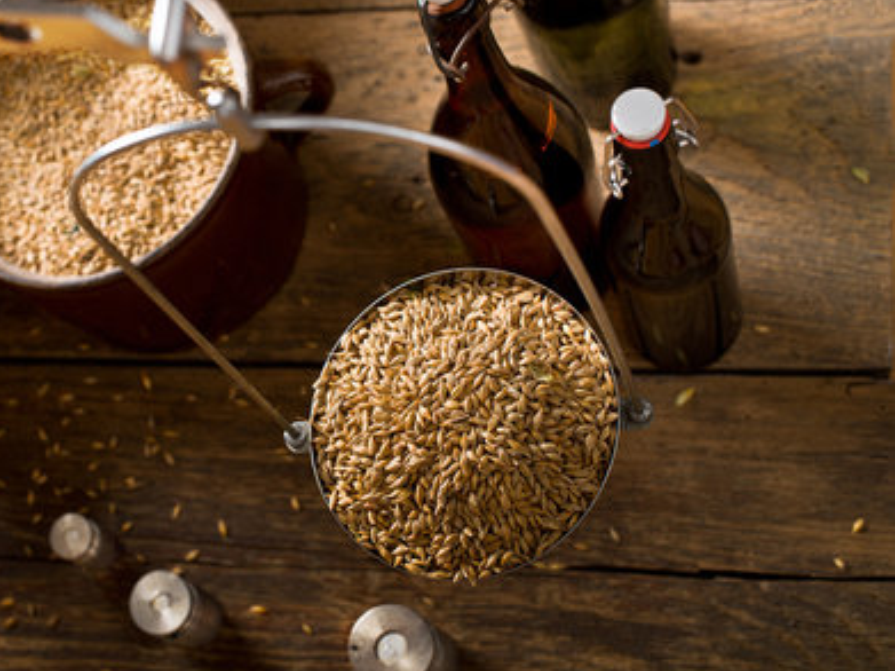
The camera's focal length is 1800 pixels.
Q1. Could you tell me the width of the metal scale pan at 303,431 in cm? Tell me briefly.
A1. Around 15.3 centimeters, I'd say.

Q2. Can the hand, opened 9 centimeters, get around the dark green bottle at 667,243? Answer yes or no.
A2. yes

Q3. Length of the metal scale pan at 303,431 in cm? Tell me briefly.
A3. Maybe 24.9 centimeters.

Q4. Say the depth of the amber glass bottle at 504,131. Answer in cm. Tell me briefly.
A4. It's about 83.0 centimeters away.

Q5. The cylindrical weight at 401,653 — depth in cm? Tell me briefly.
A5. Approximately 85.1 centimeters.

